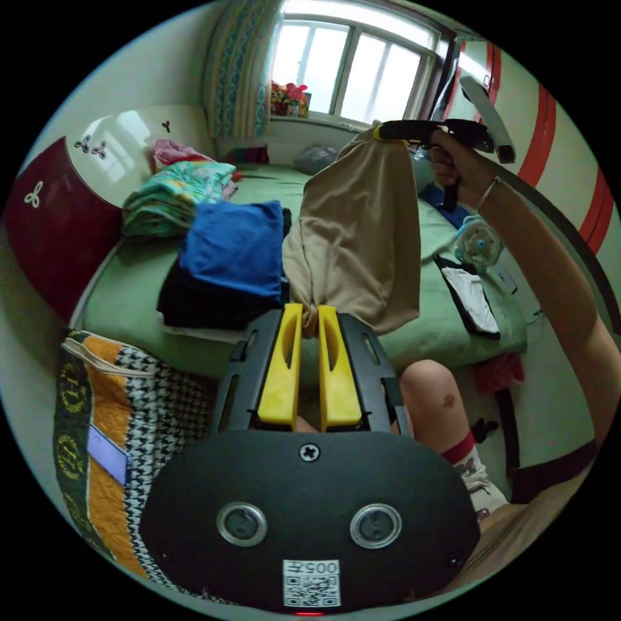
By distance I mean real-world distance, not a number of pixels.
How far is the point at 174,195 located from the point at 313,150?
1.219m

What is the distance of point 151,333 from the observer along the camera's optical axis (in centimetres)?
33.6

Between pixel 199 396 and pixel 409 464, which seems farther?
pixel 199 396

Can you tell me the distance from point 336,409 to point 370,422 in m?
0.014

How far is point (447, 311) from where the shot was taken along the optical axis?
0.552 meters

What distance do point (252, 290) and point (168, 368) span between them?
30.2 centimetres

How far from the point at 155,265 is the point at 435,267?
1.068 meters

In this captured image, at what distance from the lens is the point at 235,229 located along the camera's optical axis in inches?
15.36

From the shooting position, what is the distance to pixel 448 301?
0.583 meters

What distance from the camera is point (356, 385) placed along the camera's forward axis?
7.4cm

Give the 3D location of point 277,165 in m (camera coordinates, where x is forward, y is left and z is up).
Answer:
(1.206, 0.310, 1.239)

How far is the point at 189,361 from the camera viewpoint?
0.361 m

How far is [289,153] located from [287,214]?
1.255 m

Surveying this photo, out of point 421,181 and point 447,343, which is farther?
point 421,181

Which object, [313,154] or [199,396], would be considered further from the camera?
[313,154]

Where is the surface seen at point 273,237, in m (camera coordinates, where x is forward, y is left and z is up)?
(0.434, 0.103, 0.195)

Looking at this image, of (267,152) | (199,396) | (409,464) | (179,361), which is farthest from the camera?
(267,152)

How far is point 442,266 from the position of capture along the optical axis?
0.672 metres

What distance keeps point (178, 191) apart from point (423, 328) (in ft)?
3.008

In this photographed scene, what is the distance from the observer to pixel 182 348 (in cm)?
35.3

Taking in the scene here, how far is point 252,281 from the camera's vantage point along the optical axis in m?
0.380

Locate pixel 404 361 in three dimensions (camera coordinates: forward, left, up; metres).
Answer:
(0.459, -0.251, -0.130)

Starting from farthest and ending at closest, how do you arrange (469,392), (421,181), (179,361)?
(421,181), (469,392), (179,361)
